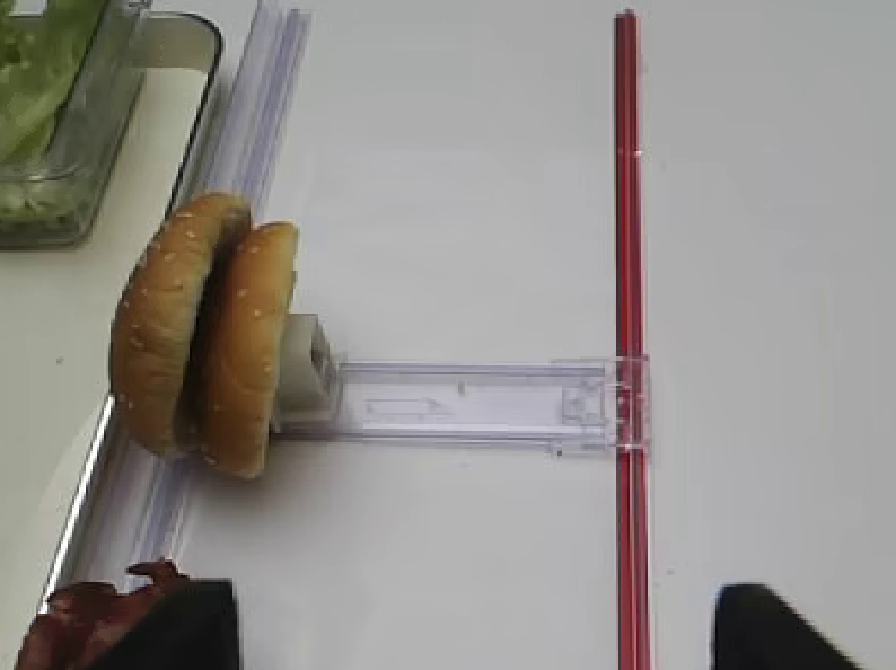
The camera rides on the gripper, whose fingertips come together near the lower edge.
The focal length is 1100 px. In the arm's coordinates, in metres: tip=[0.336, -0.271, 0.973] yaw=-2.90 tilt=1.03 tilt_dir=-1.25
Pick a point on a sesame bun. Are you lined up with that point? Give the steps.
Sesame bun: at (183, 262)
Going straight down, the gripper lands: below the picture
Gap right in the picture ≈ -0.106 m
Gap up in the picture ≈ 0.182 m
Picture right, in the arm's axes = (cos(yaw), sin(yaw)) = (cos(-2.90), sin(-2.90)) = (-0.971, -0.239)
Picture up, in the arm's axes = (-sin(yaw), cos(yaw)) = (0.239, -0.971)
Move = gap right * picture right + gap up * picture up = -0.106 * (-0.971, -0.239) + 0.182 * (0.239, -0.971) = (0.146, -0.151) m
Target = tip + move = (0.336, -0.271) + (0.146, -0.151) = (0.482, -0.422) m
Distance to move = sqrt(0.146^2 + (-0.151)^2) = 0.210 m
Lined up (within 0.02 m)? 0.210 >= 0.02, so no
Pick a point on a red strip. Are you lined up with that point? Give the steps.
Red strip: at (635, 628)
Going straight down, the gripper lands: below the picture
Gap right in the picture ≈ 0.023 m
Gap up in the picture ≈ 0.099 m
Picture right, in the arm's axes = (cos(yaw), sin(yaw)) = (cos(-2.90), sin(-2.90)) = (-0.971, -0.239)
Picture up, in the arm's axes = (-sin(yaw), cos(yaw)) = (0.239, -0.971)
Move = gap right * picture right + gap up * picture up = 0.023 * (-0.971, -0.239) + 0.099 * (0.239, -0.971) = (0.001, -0.102) m
Target = tip + move = (0.336, -0.271) + (0.001, -0.102) = (0.337, -0.373) m
Distance to move = sqrt(0.001^2 + (-0.102)^2) = 0.102 m
Lined up (within 0.02 m)? 0.102 >= 0.02, so no
